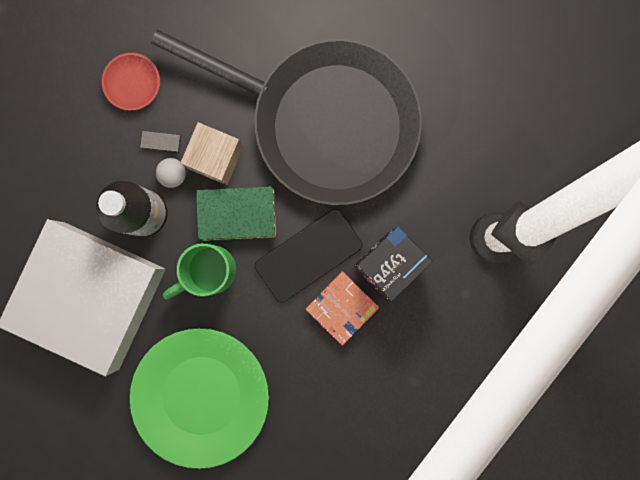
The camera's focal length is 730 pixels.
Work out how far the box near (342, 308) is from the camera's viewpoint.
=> Roughly 1.051 m.
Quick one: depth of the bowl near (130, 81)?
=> Roughly 1.087 m.
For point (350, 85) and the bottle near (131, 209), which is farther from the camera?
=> Point (350, 85).
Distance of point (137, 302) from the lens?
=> Roughly 1.008 m.
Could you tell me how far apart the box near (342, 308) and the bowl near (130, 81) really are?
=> Roughly 0.462 m.
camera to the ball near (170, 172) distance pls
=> Roughly 1.044 m.
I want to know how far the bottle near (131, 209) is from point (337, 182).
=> Roughly 0.308 m.
